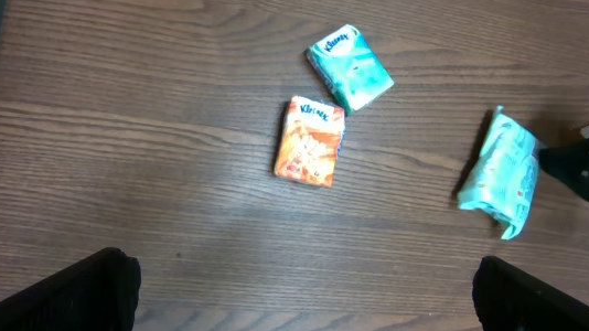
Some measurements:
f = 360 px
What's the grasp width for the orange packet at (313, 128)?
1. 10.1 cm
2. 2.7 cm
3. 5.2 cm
3

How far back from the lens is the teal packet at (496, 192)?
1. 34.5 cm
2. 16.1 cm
1

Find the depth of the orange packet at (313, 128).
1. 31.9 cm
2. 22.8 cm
1

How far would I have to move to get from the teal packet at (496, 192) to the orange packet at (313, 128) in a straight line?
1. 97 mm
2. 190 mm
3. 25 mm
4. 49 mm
2

